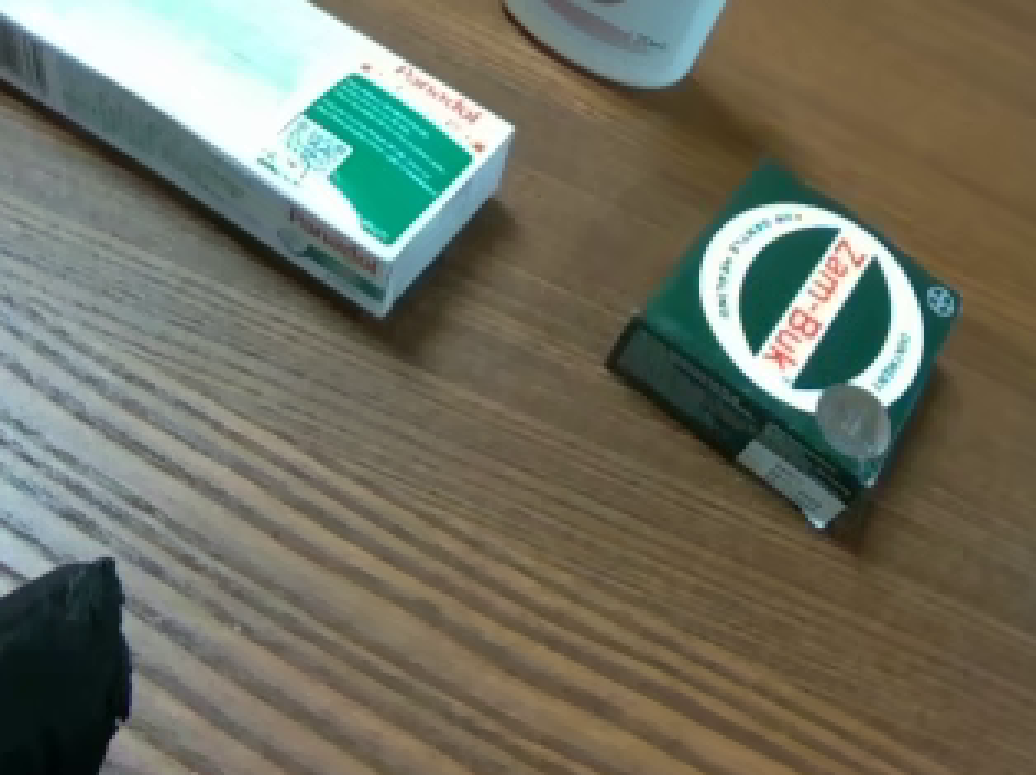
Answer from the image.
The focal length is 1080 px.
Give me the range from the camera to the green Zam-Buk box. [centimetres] Roughly 24.0 cm
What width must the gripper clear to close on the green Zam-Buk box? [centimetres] Roughly 6.1 cm
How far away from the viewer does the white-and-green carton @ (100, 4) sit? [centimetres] Roughly 23.2 cm
